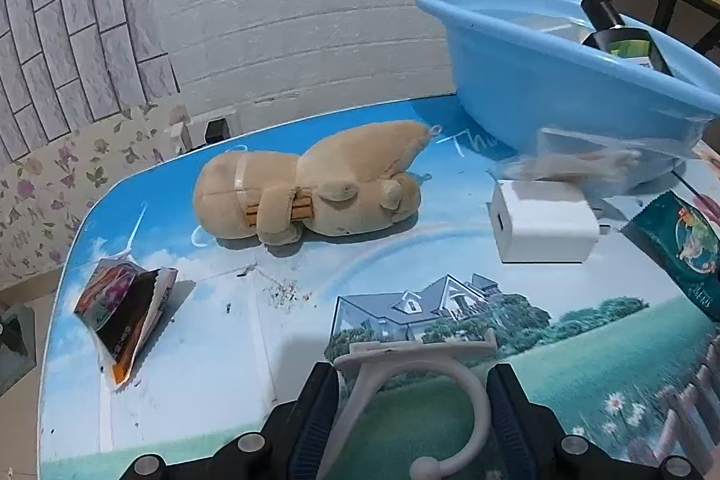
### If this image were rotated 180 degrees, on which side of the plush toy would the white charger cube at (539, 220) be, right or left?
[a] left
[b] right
a

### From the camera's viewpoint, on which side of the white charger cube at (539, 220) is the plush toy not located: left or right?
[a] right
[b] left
a

